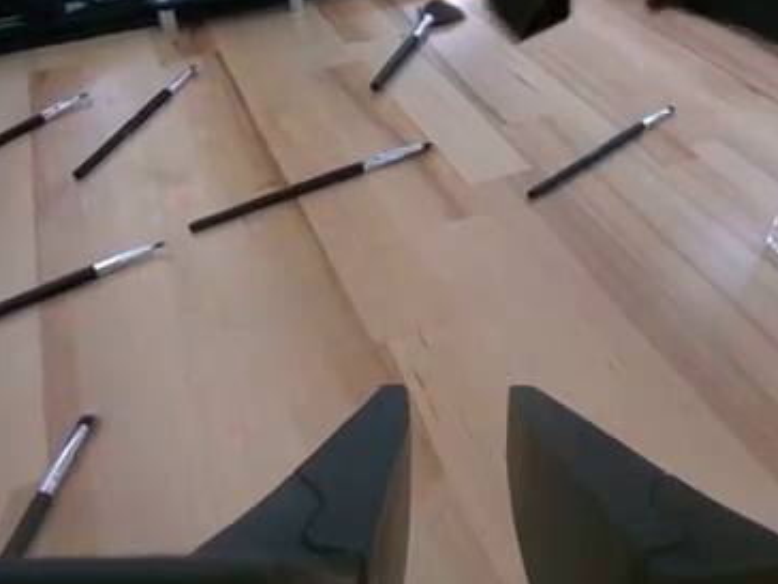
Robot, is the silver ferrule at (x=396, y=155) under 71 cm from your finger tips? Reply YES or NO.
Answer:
YES.
